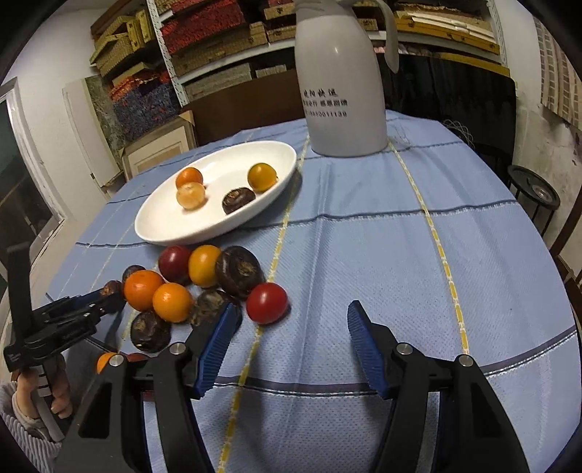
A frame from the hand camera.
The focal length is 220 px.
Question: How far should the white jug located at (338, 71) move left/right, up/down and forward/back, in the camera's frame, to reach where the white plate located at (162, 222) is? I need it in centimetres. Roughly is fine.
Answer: 26 centimeters left, 21 centimeters down, 6 centimeters forward

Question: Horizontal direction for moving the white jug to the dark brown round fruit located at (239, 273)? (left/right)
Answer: left

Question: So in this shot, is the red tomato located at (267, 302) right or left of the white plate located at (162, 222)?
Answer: right

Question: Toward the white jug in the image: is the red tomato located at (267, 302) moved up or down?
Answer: up

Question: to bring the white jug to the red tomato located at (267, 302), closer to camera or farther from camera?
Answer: closer

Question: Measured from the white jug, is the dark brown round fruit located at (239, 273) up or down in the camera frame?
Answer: down

